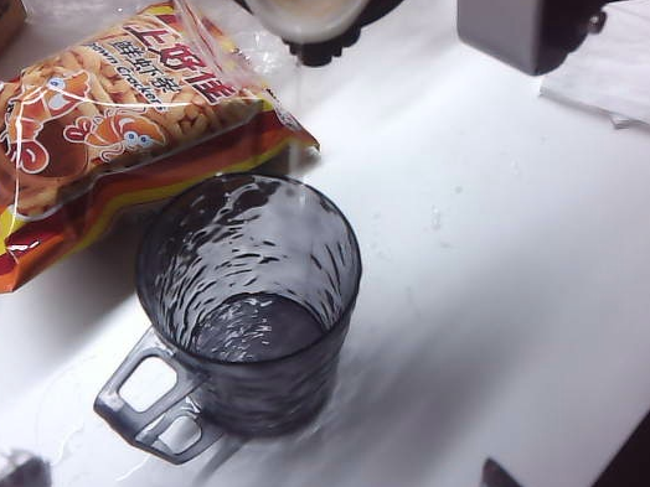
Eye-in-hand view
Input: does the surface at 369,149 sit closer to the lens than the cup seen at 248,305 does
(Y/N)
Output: N
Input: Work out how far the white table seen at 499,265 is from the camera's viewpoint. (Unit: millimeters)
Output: about 309 mm
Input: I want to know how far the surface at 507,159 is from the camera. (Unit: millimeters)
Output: about 351 mm
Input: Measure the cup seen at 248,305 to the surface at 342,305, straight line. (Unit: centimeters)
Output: about 6.9 cm
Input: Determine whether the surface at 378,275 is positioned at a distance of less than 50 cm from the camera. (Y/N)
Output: Y
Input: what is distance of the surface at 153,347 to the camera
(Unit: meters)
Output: about 0.183 m
